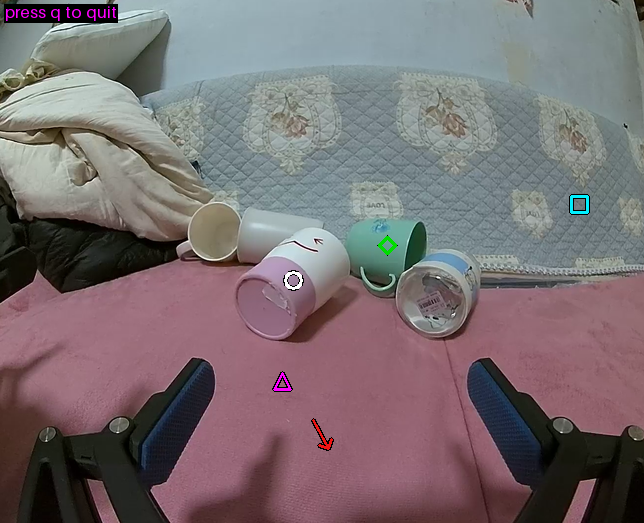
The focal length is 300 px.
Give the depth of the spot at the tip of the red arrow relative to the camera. 16.1 centimetres
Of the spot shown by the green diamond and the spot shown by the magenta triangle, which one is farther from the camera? the spot shown by the green diamond
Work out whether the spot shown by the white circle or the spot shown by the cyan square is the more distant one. the spot shown by the cyan square
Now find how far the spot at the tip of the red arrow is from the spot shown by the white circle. 13.5 centimetres
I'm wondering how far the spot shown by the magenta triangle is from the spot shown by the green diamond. 21.4 centimetres
